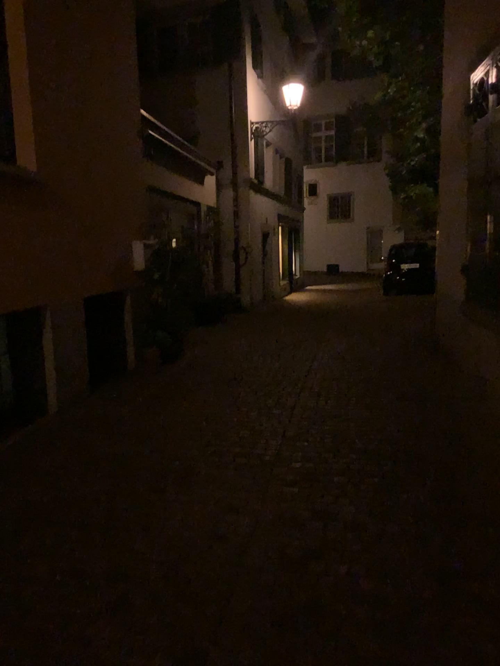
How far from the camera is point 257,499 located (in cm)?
325

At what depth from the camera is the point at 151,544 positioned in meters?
2.78

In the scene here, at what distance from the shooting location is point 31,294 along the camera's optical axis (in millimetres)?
4504

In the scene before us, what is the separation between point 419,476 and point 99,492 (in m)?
1.99

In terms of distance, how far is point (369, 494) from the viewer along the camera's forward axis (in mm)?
3273

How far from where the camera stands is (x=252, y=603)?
2.33m

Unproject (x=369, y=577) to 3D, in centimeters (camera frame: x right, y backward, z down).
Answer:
(54, -247, 113)

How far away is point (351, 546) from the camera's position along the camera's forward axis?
2732 millimetres

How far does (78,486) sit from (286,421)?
73.6 inches

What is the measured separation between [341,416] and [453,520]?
6.18ft

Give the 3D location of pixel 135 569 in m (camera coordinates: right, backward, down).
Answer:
(-0.53, -2.57, 1.13)

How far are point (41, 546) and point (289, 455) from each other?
5.78 ft

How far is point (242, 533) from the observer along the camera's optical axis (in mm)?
2881

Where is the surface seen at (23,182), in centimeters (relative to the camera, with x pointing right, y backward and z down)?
(-177, -433, -112)

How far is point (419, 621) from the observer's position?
216 centimetres

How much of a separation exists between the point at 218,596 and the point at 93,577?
0.59 m

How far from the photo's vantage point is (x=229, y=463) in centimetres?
379
